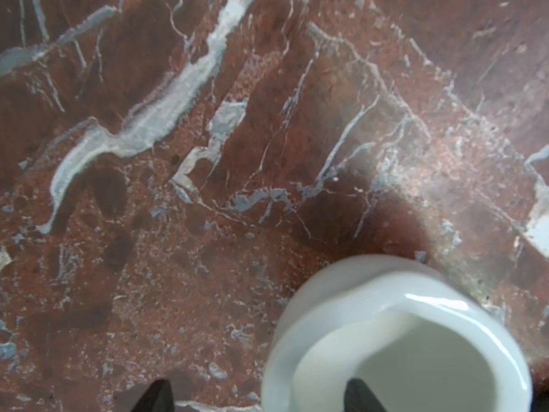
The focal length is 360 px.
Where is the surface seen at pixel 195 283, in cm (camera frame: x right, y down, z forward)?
(-2.9, 2.6, 13.2)

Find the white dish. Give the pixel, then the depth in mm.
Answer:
(414, 376), 123 mm

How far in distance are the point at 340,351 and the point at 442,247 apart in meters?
0.049

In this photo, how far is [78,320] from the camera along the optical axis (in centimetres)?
14.1

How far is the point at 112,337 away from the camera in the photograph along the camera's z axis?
0.472 ft

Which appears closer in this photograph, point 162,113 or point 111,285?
point 162,113

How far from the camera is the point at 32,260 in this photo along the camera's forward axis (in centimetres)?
13.2

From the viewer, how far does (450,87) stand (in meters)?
0.103

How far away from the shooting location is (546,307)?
129 mm

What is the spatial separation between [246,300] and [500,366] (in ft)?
0.258

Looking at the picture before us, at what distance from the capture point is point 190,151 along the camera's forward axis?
11.3cm

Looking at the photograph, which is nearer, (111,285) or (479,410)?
(479,410)

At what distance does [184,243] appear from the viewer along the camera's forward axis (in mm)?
126

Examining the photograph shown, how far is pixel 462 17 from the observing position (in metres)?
0.097

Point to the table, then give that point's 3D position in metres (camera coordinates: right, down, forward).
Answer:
(248, 99), at (-0.008, -0.030, 0.107)

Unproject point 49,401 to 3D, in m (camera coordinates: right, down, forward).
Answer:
(-0.102, 0.082, 0.160)

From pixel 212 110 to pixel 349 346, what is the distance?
0.296 feet
